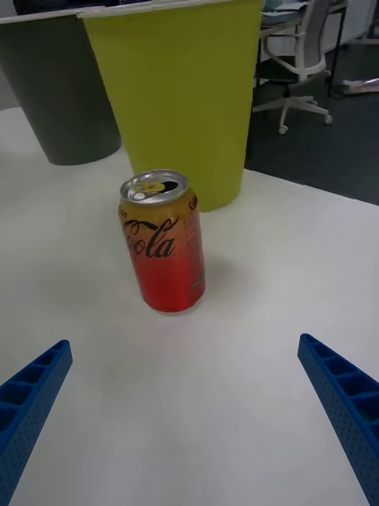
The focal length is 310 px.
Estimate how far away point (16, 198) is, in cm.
52.9
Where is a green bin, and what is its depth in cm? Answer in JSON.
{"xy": [178, 99], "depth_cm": 32.9}
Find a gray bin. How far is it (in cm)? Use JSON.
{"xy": [55, 91], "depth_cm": 52.0}
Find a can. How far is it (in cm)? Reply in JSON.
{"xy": [163, 243], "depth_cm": 24.4}
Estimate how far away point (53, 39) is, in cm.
46.5
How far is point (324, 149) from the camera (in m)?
2.223
